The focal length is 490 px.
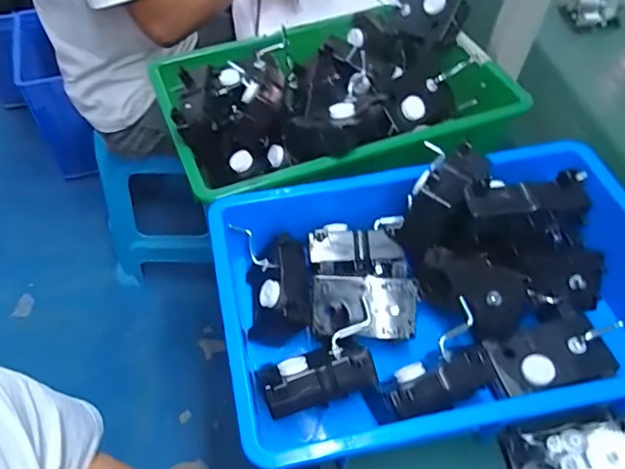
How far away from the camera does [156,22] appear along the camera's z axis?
2.467ft

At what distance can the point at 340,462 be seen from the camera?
16.82 inches

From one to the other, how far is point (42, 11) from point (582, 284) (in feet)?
3.043

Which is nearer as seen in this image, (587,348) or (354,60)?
(587,348)

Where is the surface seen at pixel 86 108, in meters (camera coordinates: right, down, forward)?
(-0.452, -0.250, 0.966)

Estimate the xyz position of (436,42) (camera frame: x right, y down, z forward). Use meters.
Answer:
(0.164, -0.255, 0.700)

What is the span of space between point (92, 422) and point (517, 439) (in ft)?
1.222

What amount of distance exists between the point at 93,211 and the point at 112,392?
1.996ft

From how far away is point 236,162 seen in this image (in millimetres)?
589

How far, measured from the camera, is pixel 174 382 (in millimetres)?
1203

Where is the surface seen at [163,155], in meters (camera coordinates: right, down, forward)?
(-0.324, -0.170, 1.054)

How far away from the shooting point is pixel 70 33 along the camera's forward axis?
34.30 inches

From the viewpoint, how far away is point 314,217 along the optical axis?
20.97 inches

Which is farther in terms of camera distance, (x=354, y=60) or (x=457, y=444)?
(x=354, y=60)

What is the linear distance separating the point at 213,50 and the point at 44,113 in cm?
105.5

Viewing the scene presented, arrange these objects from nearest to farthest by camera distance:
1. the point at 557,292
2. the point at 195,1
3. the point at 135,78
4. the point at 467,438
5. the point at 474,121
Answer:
the point at 467,438 → the point at 557,292 → the point at 474,121 → the point at 195,1 → the point at 135,78

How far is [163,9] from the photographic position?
0.742 metres

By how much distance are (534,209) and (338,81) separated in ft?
1.032

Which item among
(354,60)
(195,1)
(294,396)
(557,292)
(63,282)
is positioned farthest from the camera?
(63,282)

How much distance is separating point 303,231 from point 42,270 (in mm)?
1208

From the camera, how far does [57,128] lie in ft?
5.065

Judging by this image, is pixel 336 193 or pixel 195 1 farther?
pixel 195 1

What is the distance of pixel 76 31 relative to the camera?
86.8cm
